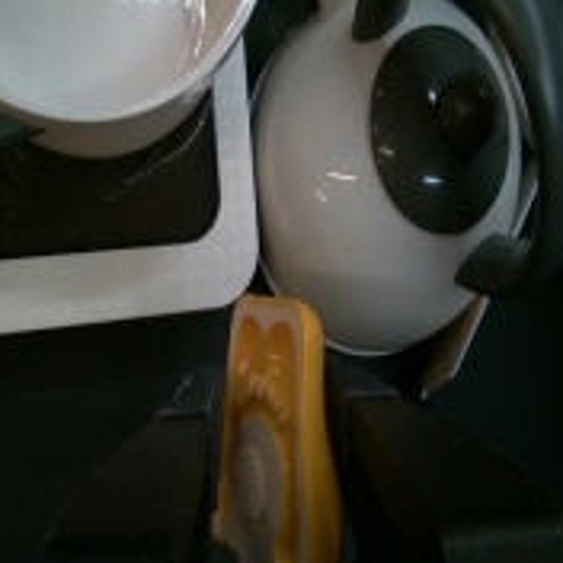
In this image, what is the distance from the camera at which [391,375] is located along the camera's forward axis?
0.247 m

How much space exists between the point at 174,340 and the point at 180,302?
0.084 ft

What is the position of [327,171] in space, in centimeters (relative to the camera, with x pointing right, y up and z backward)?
(1.7, 3.1, -19.7)

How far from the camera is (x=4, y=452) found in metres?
0.195

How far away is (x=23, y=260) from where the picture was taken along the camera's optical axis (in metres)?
0.184

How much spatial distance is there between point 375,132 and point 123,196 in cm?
10.0

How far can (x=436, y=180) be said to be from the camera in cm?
18.8

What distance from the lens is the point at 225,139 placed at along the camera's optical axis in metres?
0.214

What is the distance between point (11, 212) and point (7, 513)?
0.091 metres

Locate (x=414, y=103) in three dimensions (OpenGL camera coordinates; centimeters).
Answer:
(4.8, 4.8, -18.8)

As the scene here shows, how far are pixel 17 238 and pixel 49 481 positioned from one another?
7.6 cm

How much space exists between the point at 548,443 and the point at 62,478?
0.833 feet

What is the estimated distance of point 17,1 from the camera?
184 mm

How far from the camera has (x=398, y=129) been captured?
0.189m

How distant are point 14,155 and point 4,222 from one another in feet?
0.066

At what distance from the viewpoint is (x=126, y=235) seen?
19.9 cm

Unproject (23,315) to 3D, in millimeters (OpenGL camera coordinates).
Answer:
(-97, -9, -182)

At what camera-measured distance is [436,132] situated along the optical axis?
18.7 centimetres
